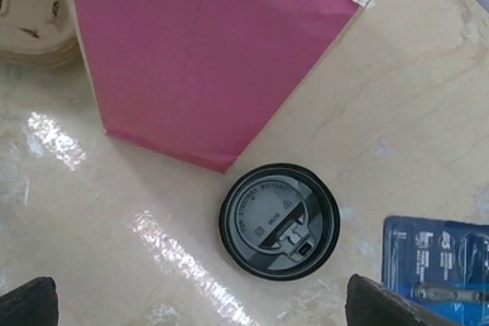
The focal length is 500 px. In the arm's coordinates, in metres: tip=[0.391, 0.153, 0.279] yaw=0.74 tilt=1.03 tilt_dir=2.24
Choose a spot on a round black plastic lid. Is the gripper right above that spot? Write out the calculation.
Round black plastic lid: at (278, 225)
Going straight down, the gripper lands at: (163, 297)
Gap right in the image ≈ 0.091 m
Gap up in the image ≈ 0.058 m
Image right, in the arm's axes = (cos(yaw), sin(yaw)) = (cos(0.74), sin(0.74)) = (0.738, 0.674)
Image up, in the arm's axes = (-sin(yaw), cos(yaw)) = (-0.674, 0.738)
Move = gap right × image right + gap up × image up = 0.091 × (0.738, 0.674) + 0.058 × (-0.674, 0.738) = (0.028, 0.104) m
New position = tip + move = (0.391, 0.153) + (0.028, 0.104) = (0.419, 0.257) m
Length of the move = √(0.028² + 0.104²) = 0.108 m
Lined up (within 0.02 m)? 0.108 ≥ 0.02, so no
